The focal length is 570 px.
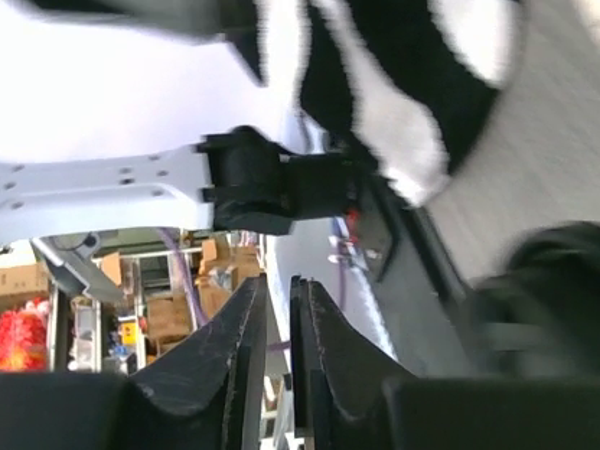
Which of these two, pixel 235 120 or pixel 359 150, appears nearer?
pixel 359 150

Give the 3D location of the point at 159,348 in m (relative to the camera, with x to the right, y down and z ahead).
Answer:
(-0.994, 0.870, 3.977)

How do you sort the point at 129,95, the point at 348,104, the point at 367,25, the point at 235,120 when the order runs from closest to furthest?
the point at 367,25 < the point at 348,104 < the point at 129,95 < the point at 235,120

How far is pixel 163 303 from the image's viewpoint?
13.521ft

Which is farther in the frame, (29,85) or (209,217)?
(29,85)

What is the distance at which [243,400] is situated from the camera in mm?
96

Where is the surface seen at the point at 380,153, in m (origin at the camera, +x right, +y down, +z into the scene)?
(0.049, -0.044, 0.349)

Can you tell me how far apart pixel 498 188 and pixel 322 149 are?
1.008ft

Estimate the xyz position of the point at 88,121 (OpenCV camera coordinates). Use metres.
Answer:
(-0.294, -0.144, 0.778)

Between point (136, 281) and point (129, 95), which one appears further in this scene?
point (136, 281)

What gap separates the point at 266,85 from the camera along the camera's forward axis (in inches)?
14.80

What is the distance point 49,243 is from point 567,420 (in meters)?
0.872

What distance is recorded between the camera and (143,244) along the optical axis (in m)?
4.372

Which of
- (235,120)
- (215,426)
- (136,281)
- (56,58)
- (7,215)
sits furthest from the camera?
(136,281)

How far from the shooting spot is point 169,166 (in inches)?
18.93

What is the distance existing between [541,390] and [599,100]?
0.812 feet

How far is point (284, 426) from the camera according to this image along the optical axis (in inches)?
38.54

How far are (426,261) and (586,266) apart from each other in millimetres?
300

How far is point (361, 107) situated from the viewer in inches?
13.02

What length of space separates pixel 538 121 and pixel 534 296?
0.177 m

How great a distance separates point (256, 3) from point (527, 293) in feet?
0.307

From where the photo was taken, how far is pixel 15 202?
0.442 m

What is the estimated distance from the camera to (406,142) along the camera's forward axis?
0.341 meters
